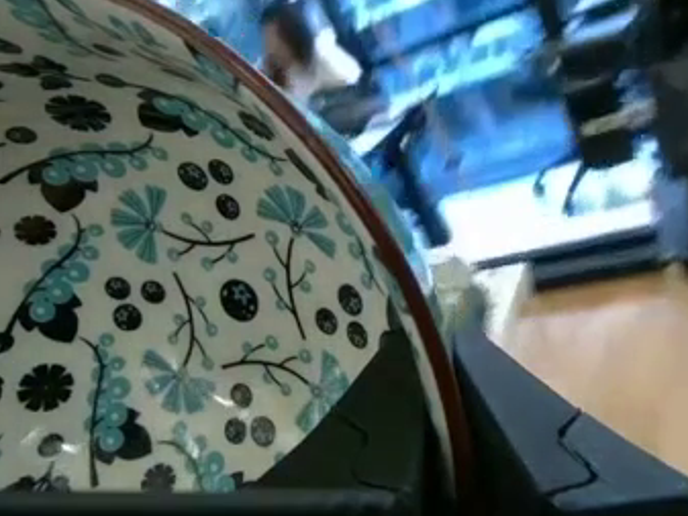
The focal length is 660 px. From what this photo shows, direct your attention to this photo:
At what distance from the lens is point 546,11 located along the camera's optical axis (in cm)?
115.9

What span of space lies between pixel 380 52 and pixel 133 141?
3219 mm

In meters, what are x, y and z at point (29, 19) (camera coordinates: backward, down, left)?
(-0.116, -0.041, 0.054)

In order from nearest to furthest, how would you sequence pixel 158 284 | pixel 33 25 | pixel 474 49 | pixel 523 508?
pixel 523 508 < pixel 33 25 < pixel 158 284 < pixel 474 49

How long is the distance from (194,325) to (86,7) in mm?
82

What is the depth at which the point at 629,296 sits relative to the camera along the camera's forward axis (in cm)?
64.2

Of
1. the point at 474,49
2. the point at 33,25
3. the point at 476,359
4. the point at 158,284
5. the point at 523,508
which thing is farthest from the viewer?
the point at 474,49

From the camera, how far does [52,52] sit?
4.94 inches

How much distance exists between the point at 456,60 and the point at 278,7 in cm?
91.7

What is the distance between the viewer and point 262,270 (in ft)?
0.489

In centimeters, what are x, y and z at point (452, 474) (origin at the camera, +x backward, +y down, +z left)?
(-8.1, 2.7, -1.3)

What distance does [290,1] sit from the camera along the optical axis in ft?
10.580

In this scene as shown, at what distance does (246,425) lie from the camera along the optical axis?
0.157m

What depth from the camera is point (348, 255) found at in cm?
13.1

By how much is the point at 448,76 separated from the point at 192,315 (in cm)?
315.4

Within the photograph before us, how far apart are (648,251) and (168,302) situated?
2.026 feet

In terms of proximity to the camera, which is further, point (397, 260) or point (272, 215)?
point (272, 215)

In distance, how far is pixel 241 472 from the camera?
15.7 centimetres

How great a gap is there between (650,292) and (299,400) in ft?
1.870

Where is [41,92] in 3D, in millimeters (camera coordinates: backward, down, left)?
(-139, -34, 63)

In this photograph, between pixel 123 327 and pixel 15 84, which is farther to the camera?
pixel 123 327

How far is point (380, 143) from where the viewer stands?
81.92 inches

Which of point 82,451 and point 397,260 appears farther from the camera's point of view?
point 82,451
